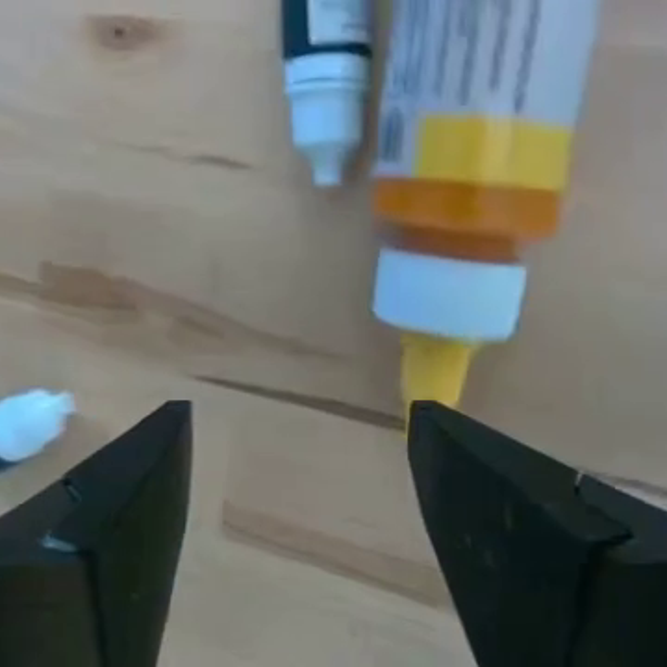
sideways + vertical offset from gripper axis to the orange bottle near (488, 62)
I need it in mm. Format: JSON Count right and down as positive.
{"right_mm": 26, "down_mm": -62}
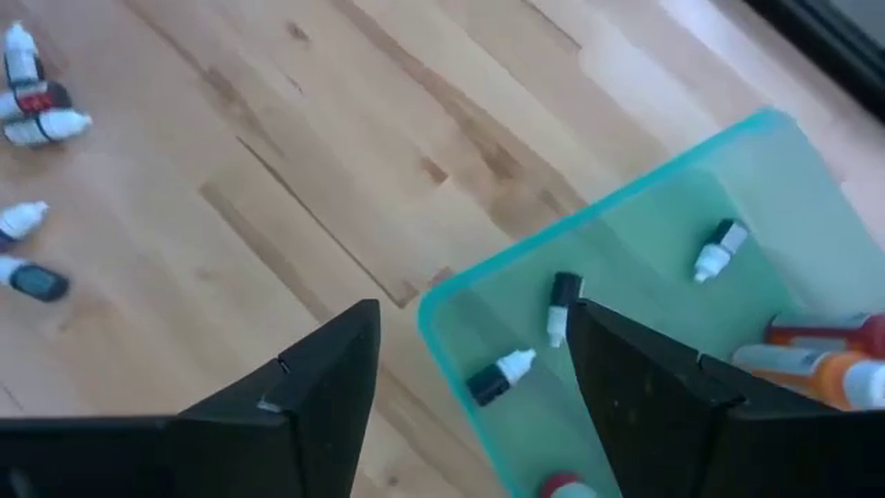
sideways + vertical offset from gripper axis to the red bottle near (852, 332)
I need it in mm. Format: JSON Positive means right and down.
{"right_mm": 218, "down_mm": 76}
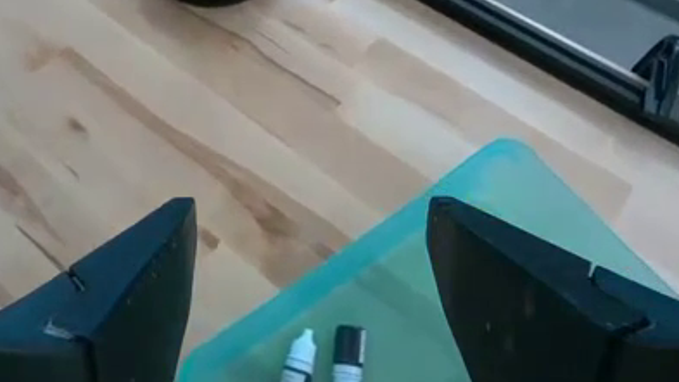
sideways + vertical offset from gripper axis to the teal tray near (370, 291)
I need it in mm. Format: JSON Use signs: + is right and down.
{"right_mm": 57, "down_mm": 178}
